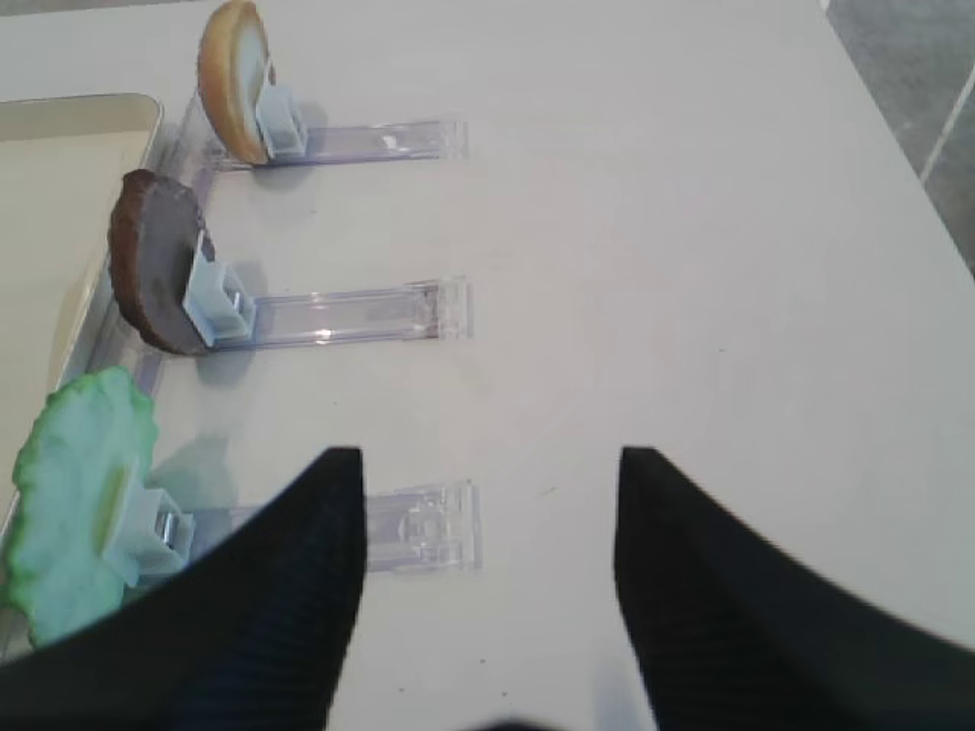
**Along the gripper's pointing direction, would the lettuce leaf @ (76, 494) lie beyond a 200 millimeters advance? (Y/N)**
N

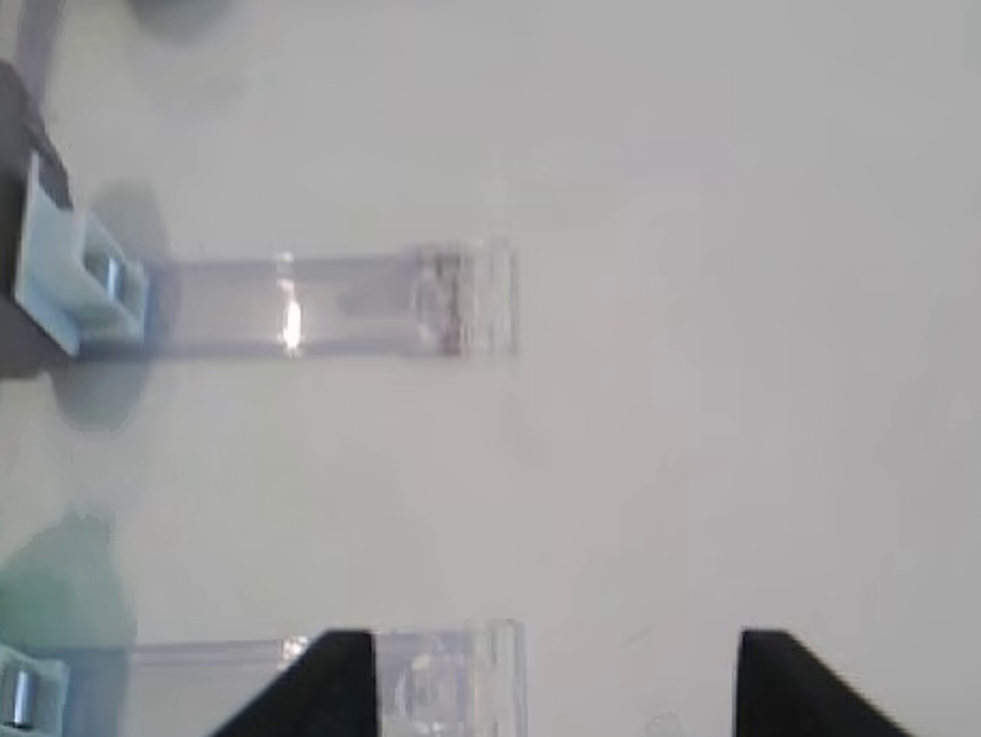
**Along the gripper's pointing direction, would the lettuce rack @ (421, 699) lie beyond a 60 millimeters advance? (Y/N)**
Y

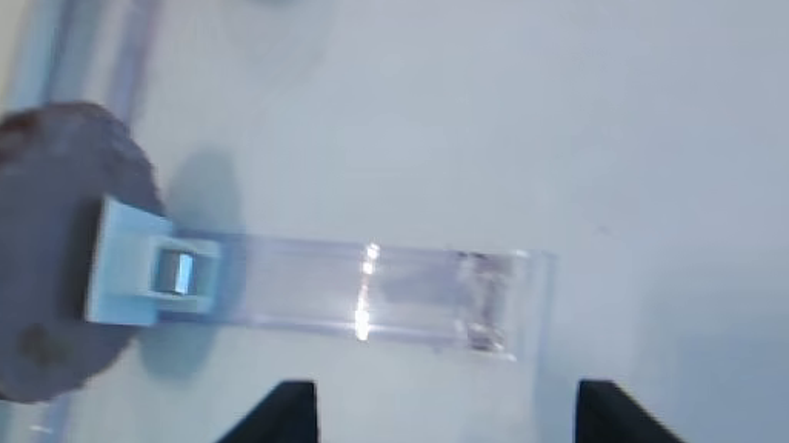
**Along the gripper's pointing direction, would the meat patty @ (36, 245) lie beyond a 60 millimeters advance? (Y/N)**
Y

